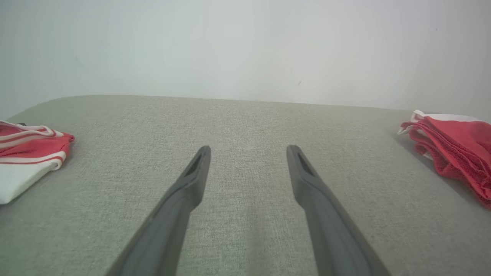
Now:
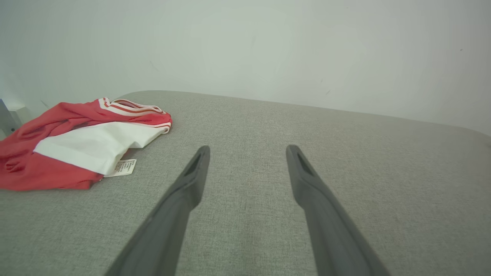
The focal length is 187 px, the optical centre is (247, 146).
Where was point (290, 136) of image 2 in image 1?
[250, 151]
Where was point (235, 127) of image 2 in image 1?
[172, 144]
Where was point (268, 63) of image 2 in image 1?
[226, 52]
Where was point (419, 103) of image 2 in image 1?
[394, 89]
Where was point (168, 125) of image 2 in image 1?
[59, 156]
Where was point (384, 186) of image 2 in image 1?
[384, 219]
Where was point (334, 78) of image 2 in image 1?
[304, 66]
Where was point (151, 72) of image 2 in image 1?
[79, 72]
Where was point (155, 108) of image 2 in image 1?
[42, 130]
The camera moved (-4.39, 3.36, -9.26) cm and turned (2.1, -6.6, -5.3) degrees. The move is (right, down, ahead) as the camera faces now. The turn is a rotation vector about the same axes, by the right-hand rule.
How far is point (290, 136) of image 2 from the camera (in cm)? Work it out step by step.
Same point in image 1: (250, 151)
Lens distortion: small
Corrected for the turn = (250, 151) rotated by (-2.1, 6.6, 5.3) degrees = (271, 159)
Disparity in y = 159 − 136 = 23 px
Pixels from centre = 159 − 146 = 13 px
Depth = (focal length × move down − pixels from centre × move ahead) ÷ disparity = (187 × 3.36 − 13 × (-9.26)) ÷ 23 = (628.32 − (-120.38)) ÷ 23 = 748.7 ÷ 23 = 32.6 cm
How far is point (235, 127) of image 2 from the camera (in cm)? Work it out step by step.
Same point in image 1: (172, 144)
Lens distortion: small
Corrected for the turn = (172, 144) rotated by (-2.1, 6.6, 5.3) degrees = (196, 145)
Disparity in x = 196 − 235 = -39 px
Pixels from centre = 196 − 247 = -51 px
Depth = (focal length × move right − pixels from centre × move ahead) ÷ disparity = (187 × (-4.39) − (-51) × (-9.26)) ÷ (-39) = (-820.93 − 472.26) ÷ (-39) = -1293.19 ÷ (-39) = 33.2 cm
